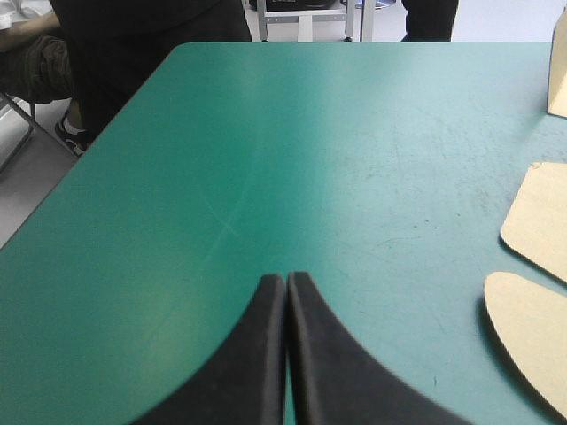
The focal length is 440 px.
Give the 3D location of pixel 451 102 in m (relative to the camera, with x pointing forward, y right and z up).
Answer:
(0.554, 0.215, 0.112)

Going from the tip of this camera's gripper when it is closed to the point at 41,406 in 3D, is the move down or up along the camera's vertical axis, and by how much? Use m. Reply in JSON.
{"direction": "down", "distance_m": 0.096}

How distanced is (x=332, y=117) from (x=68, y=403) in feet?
1.299

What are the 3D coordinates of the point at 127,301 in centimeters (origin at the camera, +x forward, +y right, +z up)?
(32.2, -11.1, -8.1)

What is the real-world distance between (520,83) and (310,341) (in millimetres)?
620

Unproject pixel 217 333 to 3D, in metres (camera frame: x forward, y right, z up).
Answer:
(0.298, -0.042, -0.097)

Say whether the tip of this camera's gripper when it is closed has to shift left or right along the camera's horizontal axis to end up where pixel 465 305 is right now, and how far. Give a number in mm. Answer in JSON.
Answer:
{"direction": "right", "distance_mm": 128}

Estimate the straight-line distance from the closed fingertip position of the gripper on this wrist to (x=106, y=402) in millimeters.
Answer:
200

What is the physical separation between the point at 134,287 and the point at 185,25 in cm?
58.8

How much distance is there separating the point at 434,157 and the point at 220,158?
0.226 metres

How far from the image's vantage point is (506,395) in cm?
25.8

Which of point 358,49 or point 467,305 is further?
point 358,49

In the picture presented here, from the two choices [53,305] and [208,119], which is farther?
[208,119]

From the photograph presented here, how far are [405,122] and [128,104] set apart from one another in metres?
0.352

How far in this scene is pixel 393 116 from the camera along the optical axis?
53.1 centimetres

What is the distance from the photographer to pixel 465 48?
2.275 feet

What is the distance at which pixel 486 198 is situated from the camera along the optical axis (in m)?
0.402

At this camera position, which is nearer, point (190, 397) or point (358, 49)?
point (190, 397)

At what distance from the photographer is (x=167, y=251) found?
1.185 feet

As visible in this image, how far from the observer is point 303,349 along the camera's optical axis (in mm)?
80

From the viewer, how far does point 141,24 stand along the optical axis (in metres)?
0.755

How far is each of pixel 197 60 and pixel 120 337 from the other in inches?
19.85

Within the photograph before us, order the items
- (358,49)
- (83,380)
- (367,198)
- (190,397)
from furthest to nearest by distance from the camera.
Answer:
(358,49)
(367,198)
(83,380)
(190,397)

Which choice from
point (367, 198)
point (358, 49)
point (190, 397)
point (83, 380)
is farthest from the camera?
point (358, 49)

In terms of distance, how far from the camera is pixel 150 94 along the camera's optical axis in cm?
60.3

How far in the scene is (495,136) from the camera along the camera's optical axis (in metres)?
0.486

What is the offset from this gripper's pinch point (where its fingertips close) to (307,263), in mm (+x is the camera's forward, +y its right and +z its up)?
(226, 20, -26)
